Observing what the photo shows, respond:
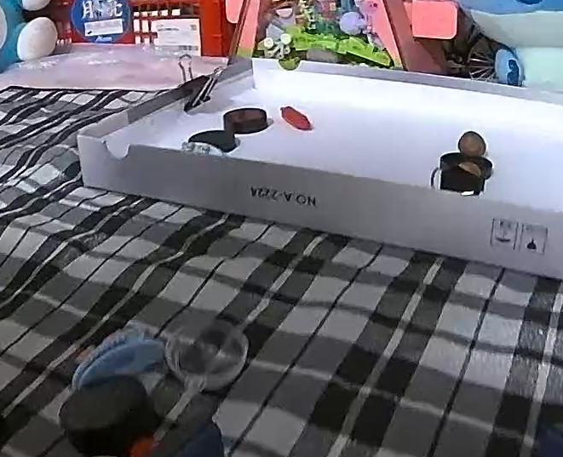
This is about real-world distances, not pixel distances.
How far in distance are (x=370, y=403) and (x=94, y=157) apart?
0.789 feet

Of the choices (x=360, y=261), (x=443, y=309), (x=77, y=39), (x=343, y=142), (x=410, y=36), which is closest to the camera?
(x=443, y=309)

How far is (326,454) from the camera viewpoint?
195mm

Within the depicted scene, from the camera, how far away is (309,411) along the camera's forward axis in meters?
0.211

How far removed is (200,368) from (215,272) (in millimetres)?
61

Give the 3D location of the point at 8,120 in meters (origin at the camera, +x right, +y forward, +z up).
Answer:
(-0.254, 0.542, 0.101)

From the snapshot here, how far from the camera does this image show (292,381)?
0.224 meters

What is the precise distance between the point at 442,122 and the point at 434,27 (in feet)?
0.329

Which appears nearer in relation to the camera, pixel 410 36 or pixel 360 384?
pixel 360 384

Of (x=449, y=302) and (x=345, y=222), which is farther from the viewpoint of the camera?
(x=345, y=222)

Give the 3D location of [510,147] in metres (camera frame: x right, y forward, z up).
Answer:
(0.155, 0.414, 0.057)

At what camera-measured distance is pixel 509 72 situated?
45.9 centimetres

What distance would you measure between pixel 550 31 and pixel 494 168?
13.4 centimetres

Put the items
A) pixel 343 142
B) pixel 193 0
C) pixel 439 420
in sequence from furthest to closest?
pixel 193 0 → pixel 343 142 → pixel 439 420

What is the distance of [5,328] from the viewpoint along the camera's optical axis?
268 millimetres

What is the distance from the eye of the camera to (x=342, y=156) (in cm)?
41.2

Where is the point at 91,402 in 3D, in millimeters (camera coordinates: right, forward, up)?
(-66, 204, -57)

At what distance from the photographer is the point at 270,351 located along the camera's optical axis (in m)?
0.243

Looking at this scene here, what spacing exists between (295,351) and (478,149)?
0.221m

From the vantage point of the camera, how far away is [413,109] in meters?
0.481

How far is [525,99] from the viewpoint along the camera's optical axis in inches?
17.71

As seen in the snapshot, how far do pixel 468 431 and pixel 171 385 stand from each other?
0.109 m

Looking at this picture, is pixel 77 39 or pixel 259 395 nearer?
pixel 259 395
